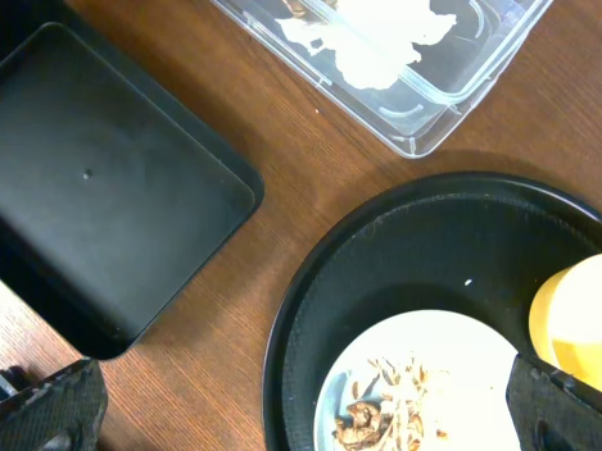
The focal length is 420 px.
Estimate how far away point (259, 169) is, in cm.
36.4
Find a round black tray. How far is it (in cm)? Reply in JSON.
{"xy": [456, 242], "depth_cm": 36.5}
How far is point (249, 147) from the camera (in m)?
0.366
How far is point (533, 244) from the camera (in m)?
0.369
